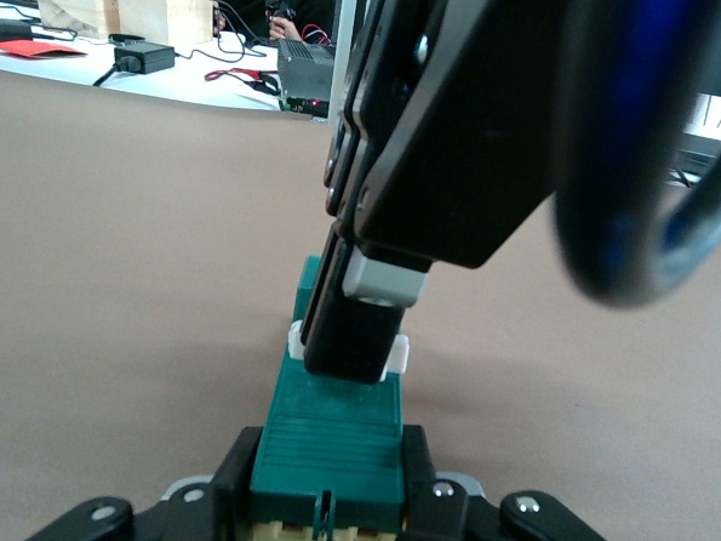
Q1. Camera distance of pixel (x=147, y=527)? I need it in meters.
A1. 0.110m or so.

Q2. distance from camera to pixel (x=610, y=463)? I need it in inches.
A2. 7.2in.

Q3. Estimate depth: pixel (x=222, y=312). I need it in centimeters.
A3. I'd estimate 22.9cm.

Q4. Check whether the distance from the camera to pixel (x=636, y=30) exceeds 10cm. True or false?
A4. false

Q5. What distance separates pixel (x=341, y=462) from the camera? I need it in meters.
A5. 0.130m or so.

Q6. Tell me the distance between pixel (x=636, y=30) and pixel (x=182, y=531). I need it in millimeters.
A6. They're about 117mm apart.

